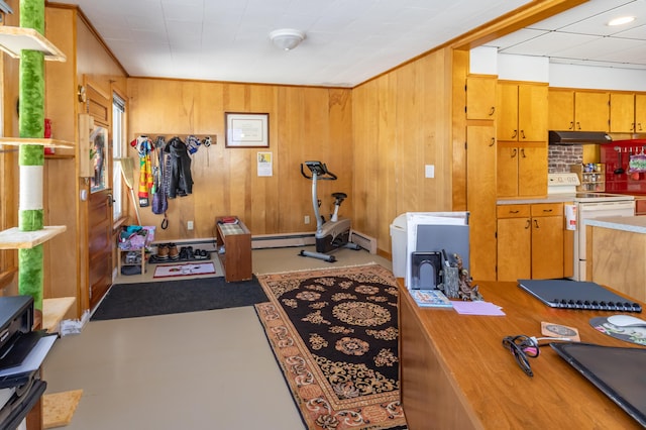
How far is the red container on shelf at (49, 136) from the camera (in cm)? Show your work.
Endpoints: (48, 118), (49, 154)
Actual span ≈ 26.3 cm
Apparent span = √((49 − 48)² + (154 − 118)²) = 36 px
Focal length ≈ 420 px
Depth = focal length × actual span / apparent span = 420 × 26.3 / 36 = 306.8 cm
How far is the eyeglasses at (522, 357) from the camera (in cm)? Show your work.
Endpoints: (503, 338), (532, 376)
Actual span ≈ 15.0 cm
Apparent span = √((532 − 503)² + (376 − 338)²) = 48 px
Depth = focal length × actual span / apparent span = 420 × 15.0 / 48 = 131.2 cm
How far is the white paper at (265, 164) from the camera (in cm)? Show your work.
Endpoints: (264, 151), (264, 176)
Actual span ≈ 41.2 cm
Apparent span = 176 − 151 = 25 px
Depth = focal length × actual span / apparent span = 420 × 41.2 / 25 = 692.2 cm
